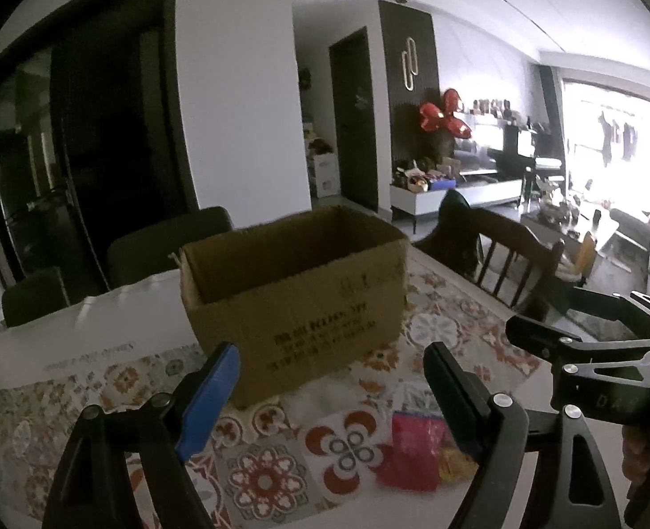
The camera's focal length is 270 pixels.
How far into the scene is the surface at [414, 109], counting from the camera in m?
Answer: 2.22 meters
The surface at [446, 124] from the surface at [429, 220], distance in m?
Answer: 0.96 meters
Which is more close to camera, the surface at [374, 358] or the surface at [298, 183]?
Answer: the surface at [374, 358]
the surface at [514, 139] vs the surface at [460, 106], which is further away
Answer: the surface at [514, 139]
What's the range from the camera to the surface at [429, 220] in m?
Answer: 2.41 meters
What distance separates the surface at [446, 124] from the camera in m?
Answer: 2.16 meters
